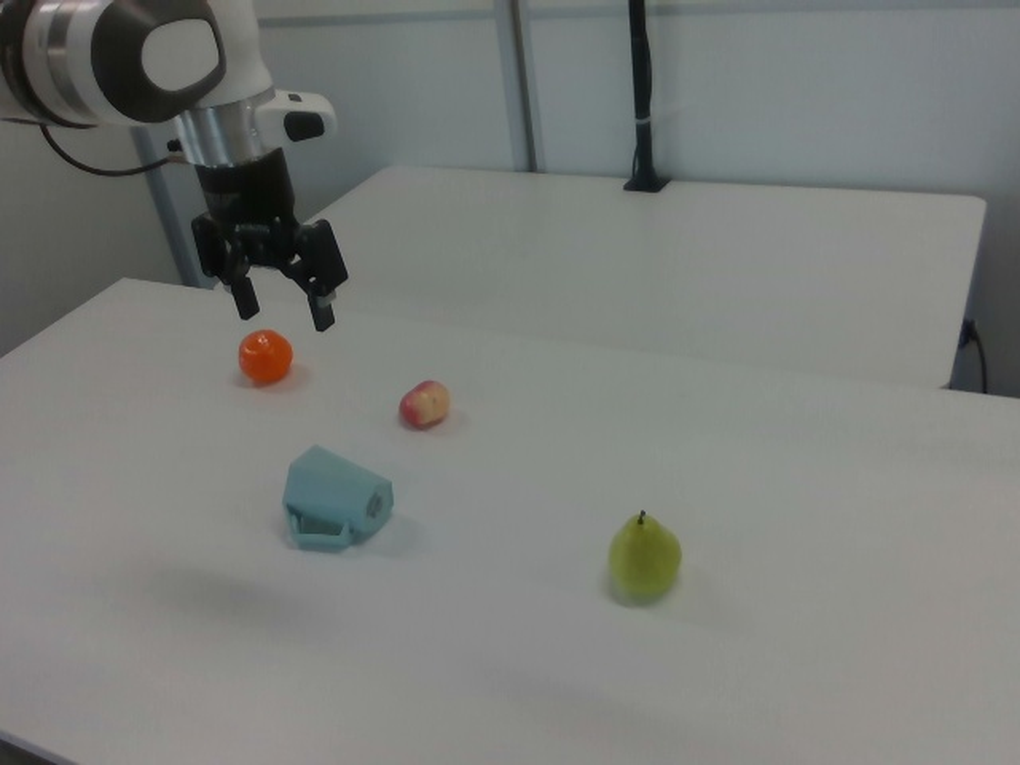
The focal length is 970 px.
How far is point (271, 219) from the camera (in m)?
0.84
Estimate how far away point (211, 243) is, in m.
0.90
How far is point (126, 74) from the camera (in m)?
0.67
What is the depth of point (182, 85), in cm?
70.2
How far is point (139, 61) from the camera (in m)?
0.67
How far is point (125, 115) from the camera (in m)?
0.69
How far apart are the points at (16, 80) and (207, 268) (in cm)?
24.8
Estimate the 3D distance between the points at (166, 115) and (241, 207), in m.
0.12
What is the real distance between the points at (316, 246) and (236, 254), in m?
0.09
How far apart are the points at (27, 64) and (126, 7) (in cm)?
8.9
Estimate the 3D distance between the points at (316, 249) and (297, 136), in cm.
9.5
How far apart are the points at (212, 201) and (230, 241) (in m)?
0.06
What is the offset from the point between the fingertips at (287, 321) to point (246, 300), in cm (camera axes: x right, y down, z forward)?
-4.2, -2.0, 0.9
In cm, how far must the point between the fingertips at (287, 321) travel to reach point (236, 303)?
5.3
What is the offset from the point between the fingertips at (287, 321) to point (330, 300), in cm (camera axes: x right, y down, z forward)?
4.8, -1.7, -3.7
